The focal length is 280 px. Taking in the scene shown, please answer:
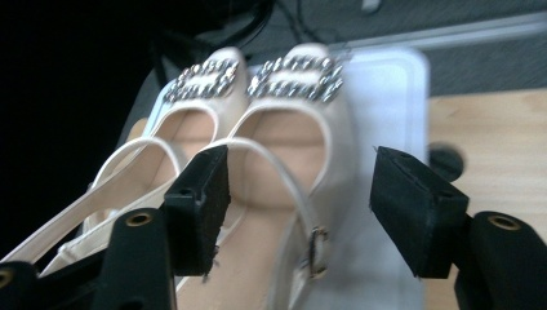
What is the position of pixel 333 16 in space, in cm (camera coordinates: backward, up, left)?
(-133.0, 65.9, -28.8)

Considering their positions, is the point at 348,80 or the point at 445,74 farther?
the point at 445,74

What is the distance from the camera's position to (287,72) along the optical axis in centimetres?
19.4

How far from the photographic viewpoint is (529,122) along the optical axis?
0.288 m

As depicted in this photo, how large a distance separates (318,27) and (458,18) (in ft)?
1.882

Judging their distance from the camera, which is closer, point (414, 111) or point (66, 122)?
point (414, 111)

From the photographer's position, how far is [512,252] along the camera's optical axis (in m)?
0.056

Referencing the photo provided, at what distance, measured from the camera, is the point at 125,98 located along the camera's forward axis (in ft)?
4.655

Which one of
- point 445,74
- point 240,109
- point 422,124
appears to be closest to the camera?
point 422,124

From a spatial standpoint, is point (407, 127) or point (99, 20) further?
point (99, 20)

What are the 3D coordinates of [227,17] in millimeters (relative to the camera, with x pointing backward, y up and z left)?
(-1488, 730, 241)

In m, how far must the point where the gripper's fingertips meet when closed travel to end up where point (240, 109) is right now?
0.098

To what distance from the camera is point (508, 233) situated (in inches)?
2.44

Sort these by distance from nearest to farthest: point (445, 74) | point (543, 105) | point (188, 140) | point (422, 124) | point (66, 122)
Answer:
point (422, 124) → point (188, 140) → point (543, 105) → point (445, 74) → point (66, 122)

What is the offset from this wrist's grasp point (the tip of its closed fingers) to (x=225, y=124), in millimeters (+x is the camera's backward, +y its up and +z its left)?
(-77, 27, 41)

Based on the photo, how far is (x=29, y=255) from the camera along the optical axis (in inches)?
5.34

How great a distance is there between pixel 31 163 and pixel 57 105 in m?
0.263

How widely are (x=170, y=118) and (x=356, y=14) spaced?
130.5 cm

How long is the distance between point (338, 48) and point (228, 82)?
1.162m

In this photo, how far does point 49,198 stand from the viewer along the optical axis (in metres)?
1.237

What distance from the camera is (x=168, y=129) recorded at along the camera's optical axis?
0.720ft

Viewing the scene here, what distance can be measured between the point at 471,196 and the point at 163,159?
0.296 meters

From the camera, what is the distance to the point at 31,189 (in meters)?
1.177

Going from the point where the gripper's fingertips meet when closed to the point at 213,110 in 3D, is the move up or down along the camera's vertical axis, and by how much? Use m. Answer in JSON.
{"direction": "up", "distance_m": 0.036}

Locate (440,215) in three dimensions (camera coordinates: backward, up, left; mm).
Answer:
(-69, -15, -42)

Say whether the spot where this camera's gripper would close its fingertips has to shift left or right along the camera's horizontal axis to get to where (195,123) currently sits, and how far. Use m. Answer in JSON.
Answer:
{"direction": "left", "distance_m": 0.069}

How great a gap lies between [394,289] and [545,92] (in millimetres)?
300
